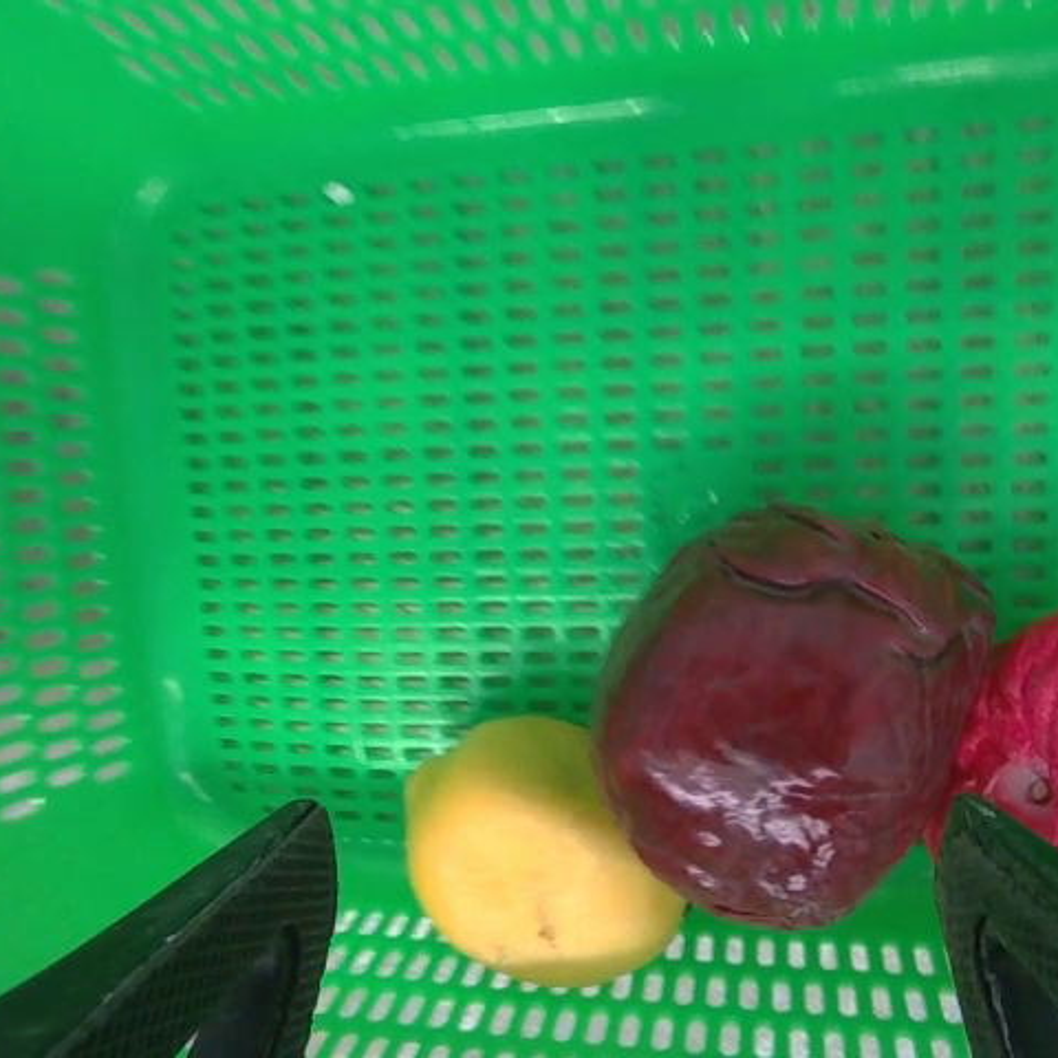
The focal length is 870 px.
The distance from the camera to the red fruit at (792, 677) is 148 mm.
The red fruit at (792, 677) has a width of 65 mm.
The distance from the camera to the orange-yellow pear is 184 mm.
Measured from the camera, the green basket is 223 mm away.
